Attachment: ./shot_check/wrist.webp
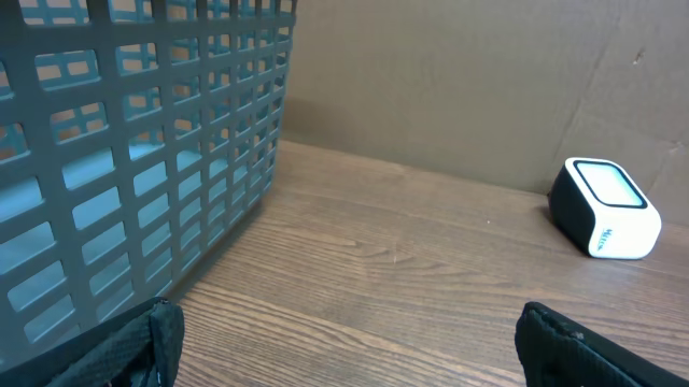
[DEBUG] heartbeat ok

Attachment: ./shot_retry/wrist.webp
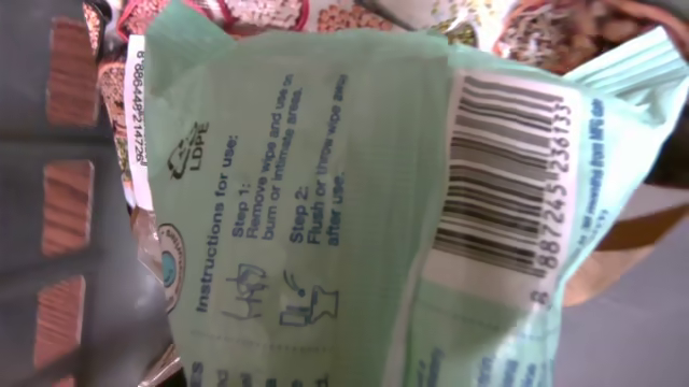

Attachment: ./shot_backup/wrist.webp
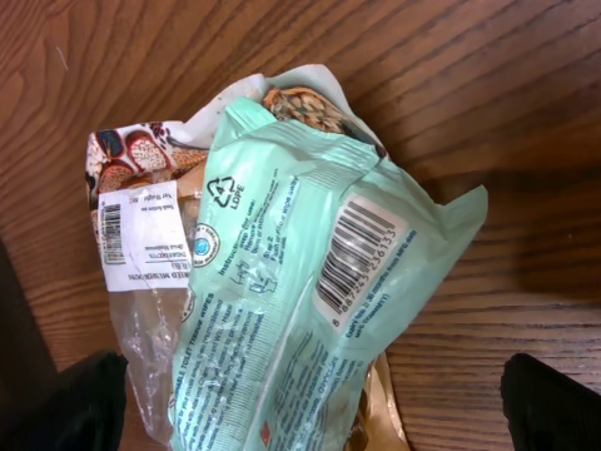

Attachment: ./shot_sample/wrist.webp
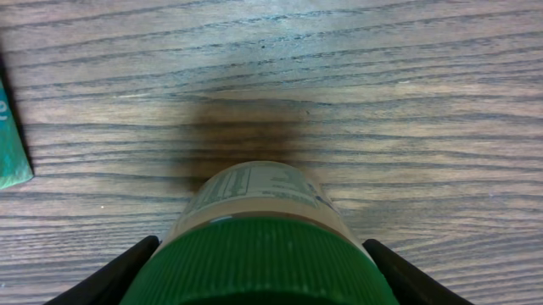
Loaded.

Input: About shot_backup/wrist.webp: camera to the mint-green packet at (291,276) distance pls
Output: Depth: 11.0 centimetres.
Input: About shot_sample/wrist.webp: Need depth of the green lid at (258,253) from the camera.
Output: Looks like 5.7 centimetres.
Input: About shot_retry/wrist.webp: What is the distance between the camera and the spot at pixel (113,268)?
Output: The camera is 11.1 centimetres from the spot at pixel (113,268).
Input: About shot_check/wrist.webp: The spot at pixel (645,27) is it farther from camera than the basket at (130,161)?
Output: Yes.
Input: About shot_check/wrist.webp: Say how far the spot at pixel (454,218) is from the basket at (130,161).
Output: They're about 40.0 centimetres apart.
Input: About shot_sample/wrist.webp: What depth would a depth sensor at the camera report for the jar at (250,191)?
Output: I'd estimate 8.0 centimetres.
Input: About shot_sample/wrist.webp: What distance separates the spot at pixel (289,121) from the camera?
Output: Around 11.9 centimetres.
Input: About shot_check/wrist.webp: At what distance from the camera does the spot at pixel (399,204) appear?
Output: About 50.0 centimetres from the camera.
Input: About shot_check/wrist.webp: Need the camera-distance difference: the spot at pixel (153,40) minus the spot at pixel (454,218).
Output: I'd say -30.6 centimetres.
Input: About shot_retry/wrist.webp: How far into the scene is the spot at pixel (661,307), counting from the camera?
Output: 9.0 centimetres or so.
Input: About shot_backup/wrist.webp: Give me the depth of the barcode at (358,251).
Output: Its depth is about 9.3 centimetres.
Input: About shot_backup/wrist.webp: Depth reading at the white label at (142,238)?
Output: 15.4 centimetres or so.
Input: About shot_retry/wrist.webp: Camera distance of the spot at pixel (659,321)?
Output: It's 9.1 centimetres away.
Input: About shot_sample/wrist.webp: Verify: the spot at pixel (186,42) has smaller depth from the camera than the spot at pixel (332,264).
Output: No.
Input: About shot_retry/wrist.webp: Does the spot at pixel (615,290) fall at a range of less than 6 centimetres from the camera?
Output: No.
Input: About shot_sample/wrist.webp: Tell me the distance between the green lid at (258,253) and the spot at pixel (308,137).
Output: Approximately 7.2 centimetres.
